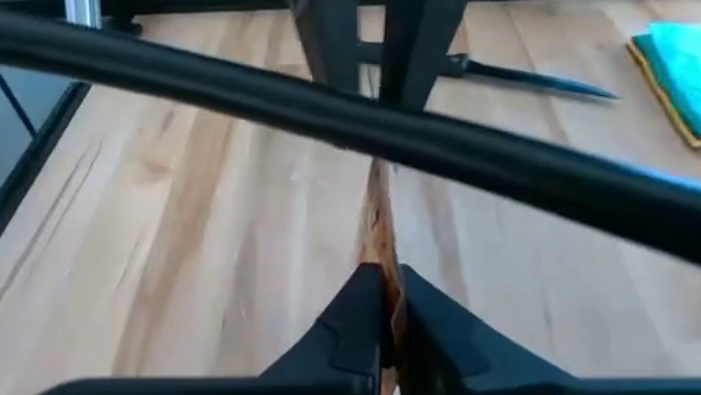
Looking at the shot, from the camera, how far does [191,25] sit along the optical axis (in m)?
0.440

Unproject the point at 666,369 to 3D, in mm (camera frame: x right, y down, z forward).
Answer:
(145, 79, 207)

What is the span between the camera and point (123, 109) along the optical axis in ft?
1.162

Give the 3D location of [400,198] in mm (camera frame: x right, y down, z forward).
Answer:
(31, 1, 282)

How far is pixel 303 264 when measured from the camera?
0.251 meters

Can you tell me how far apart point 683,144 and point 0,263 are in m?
0.436

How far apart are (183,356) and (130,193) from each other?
0.127m

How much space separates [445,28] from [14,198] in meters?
0.312

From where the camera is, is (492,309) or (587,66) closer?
(492,309)

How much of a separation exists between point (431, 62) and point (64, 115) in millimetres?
351

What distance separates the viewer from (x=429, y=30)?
0.101 meters

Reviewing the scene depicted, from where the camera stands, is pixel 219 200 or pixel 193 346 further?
pixel 219 200

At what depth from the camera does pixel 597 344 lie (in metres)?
0.216

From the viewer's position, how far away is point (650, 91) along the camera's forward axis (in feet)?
1.128

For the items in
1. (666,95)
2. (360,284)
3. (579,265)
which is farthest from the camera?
(666,95)

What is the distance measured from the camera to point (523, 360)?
6.1 cm

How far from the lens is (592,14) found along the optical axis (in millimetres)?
423

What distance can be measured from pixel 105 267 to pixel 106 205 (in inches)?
1.97

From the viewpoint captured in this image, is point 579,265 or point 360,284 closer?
point 360,284

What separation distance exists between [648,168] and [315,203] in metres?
0.213

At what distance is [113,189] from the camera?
29.5 centimetres

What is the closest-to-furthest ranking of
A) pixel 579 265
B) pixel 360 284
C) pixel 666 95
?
pixel 360 284 → pixel 579 265 → pixel 666 95

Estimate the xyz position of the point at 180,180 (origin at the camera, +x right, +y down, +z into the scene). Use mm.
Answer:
(-113, -11, 298)
